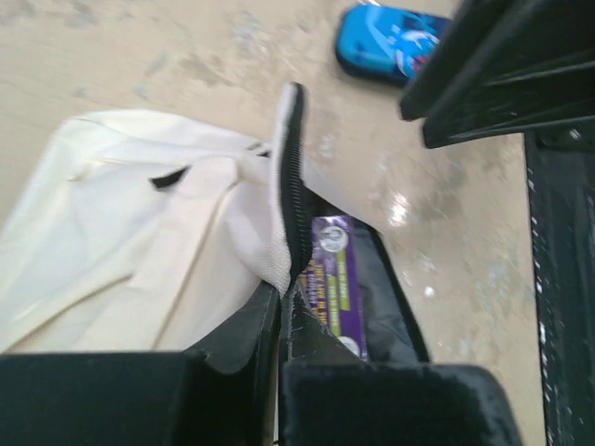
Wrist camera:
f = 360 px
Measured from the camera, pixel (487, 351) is 34.2cm away.
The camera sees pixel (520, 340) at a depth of 34.5cm.
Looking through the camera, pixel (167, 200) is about 34.6cm away.
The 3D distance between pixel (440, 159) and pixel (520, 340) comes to 20.2cm.
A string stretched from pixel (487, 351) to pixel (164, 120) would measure 40.9cm.
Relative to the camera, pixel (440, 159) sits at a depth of 40.4cm.
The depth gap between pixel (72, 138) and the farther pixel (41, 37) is 6.9cm.
